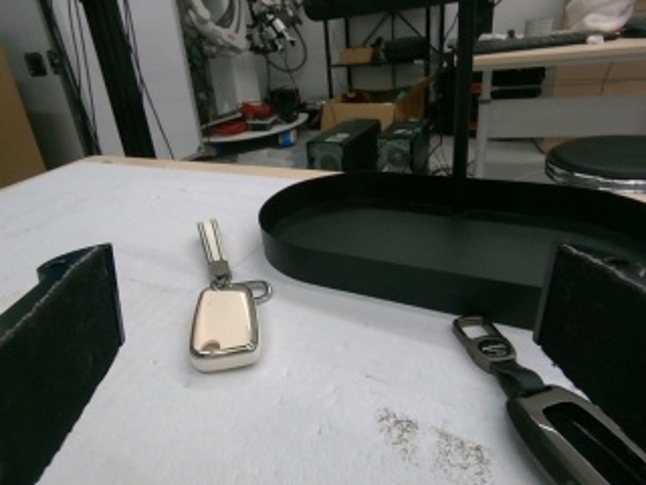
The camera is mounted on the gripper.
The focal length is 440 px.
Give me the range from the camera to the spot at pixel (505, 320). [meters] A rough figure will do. Roughly 0.3 m
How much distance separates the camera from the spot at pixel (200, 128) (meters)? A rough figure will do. Roughly 2.9 m
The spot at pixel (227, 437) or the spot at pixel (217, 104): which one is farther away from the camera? The spot at pixel (217, 104)
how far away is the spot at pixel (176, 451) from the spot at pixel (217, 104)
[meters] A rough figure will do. Roughly 3.2 m
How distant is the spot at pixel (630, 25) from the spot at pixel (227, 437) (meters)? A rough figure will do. Roughly 1.7 m
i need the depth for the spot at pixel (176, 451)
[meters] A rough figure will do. Roughly 0.2 m
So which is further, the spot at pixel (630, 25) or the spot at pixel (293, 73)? The spot at pixel (293, 73)
